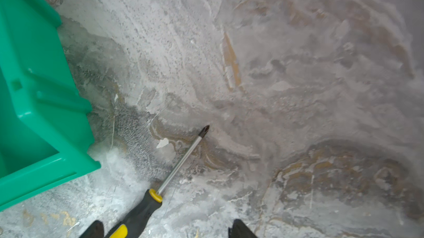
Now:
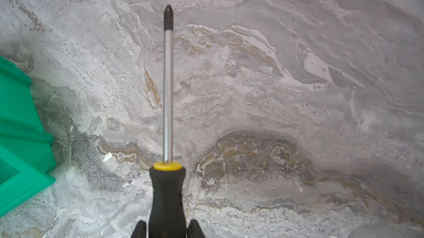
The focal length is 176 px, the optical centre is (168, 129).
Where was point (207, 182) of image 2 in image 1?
[288, 195]
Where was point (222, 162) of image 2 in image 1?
[311, 174]
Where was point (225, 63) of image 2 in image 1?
[338, 46]
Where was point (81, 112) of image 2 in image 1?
[130, 78]
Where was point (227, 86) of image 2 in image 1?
[336, 78]
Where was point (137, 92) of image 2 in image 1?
[210, 64]
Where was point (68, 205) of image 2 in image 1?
[108, 192]
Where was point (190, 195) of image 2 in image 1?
[264, 207]
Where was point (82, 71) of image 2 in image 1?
[134, 19]
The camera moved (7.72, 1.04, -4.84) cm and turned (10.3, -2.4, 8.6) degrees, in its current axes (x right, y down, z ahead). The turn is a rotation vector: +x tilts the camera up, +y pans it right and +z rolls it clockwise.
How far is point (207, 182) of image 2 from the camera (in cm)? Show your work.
Match in image 1: (288, 195)
Lens distortion: small
Without the rotation = (288, 195) rotated by (-10.3, 2.4, -8.6) degrees = (322, 215)
Disparity in x = 322 - 207 = 115 px
Pixels from centre = 322 - 168 = 154 px
Depth = (focal length * move right - pixels from centre * move ahead) / disparity = (176 * 7.72 - 154 * (-4.84)) / 115 = (1358.72 - (-745.36)) / 115 = 2104.08 / 115 = 18.3 cm
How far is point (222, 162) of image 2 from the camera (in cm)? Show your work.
Match in image 1: (311, 174)
Lens distortion: small
Without the rotation = (311, 174) rotated by (-10.3, 2.4, -8.6) degrees = (340, 187)
Disparity in x = 340 - 222 = 118 px
Pixels from centre = 340 - 168 = 172 px
Depth = (focal length * move right - pixels from centre * move ahead) / disparity = (176 * 7.72 - 172 * (-4.84)) / 118 = (1358.72 - (-832.48)) / 118 = 2191.2 / 118 = 18.6 cm
